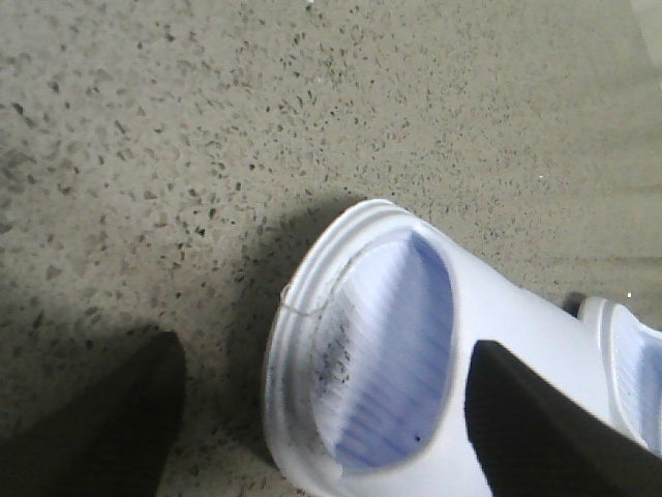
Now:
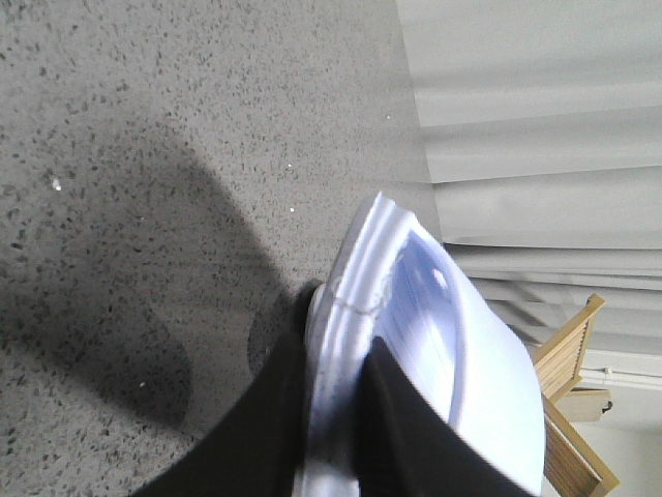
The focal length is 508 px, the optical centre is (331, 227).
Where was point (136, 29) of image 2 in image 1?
[411, 74]
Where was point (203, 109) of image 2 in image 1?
[464, 133]
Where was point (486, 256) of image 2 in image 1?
out of view
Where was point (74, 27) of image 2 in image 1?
[373, 82]
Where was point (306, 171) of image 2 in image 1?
[557, 181]
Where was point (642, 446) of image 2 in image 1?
out of view
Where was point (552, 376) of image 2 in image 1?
out of view
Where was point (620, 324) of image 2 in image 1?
out of view
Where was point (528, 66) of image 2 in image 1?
out of view
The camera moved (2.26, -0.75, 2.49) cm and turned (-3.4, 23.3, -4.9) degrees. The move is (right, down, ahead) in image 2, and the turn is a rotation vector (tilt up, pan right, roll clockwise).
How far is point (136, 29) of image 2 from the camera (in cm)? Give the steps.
In image 1: (411, 74)
Lens distortion: small
With the camera's turn undone = (411, 74) rotated by (3.4, -23.3, 4.9) degrees = (216, 36)
Disparity in x = 216 - 136 = 80 px
Pixels from centre = 216 - 331 = -115 px
Depth = (focal length · move right - pixels from centre · move ahead) / disparity = (508 · 2.26 - (-115) · 2.49) / 80 = (1148.08 - (-286.35)) / 80 = 1434.43 / 80 = 17.9 cm
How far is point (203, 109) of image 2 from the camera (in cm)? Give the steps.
In image 1: (464, 133)
Lens distortion: small
With the camera's turn undone = (464, 133) rotated by (3.4, -23.3, 4.9) degrees = (263, 107)
Disparity in x = 263 - 203 = 60 px
Pixels from centre = 263 - 331 = -68 px
Depth = (focal length · move right - pixels from centre · move ahead) / disparity = (508 · 2.26 - (-68) · 2.49) / 60 = (1148.08 - (-169.32)) / 60 = 1317.4 / 60 = 22.0 cm
